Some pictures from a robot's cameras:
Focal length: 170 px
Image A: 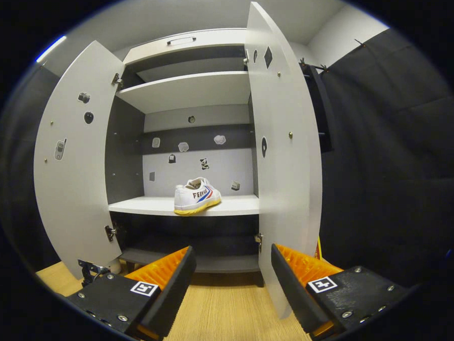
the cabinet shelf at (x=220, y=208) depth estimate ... 15.7 in.
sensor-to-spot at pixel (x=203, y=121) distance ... 26.8 in.
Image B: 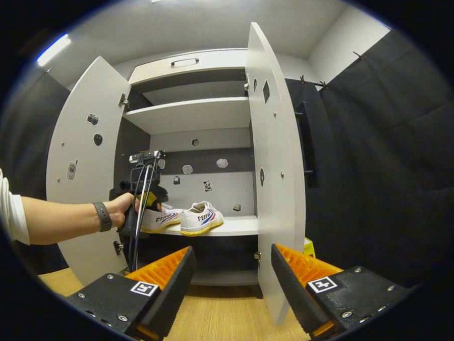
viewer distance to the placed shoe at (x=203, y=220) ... 15.6 in.
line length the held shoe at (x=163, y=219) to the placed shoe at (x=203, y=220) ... 4.8 in.
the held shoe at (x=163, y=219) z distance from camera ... 16.4 in.
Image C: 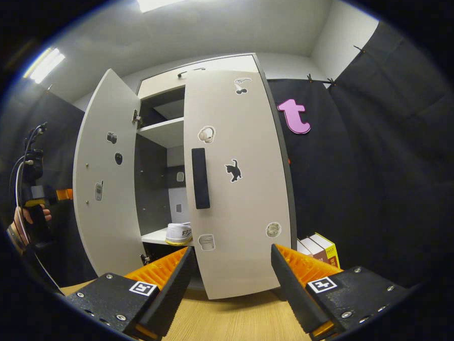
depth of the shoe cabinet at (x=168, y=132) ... 24.8 in.
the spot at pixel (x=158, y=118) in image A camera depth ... 27.0 in.
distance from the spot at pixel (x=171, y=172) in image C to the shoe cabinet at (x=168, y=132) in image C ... 9.8 in.
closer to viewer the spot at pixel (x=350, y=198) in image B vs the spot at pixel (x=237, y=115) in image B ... The spot at pixel (x=237, y=115) in image B.
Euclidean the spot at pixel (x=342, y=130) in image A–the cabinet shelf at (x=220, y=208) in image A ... 39.4 in.
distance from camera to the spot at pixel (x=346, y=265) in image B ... 26.4 in.
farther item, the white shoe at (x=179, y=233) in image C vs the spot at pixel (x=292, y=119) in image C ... The spot at pixel (x=292, y=119) in image C.
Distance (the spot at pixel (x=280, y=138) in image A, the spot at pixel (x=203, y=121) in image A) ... 21.2 in.
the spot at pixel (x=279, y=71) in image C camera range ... 61.4 in.
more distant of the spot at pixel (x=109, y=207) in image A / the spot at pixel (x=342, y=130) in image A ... The spot at pixel (x=342, y=130) in image A.
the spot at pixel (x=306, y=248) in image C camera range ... 16.9 in.
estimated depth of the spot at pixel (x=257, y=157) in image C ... 16.5 in.
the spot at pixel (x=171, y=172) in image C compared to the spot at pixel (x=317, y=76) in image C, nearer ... The spot at pixel (x=171, y=172) in image C.
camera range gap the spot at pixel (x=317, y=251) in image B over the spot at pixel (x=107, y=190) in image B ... 14.3 in.
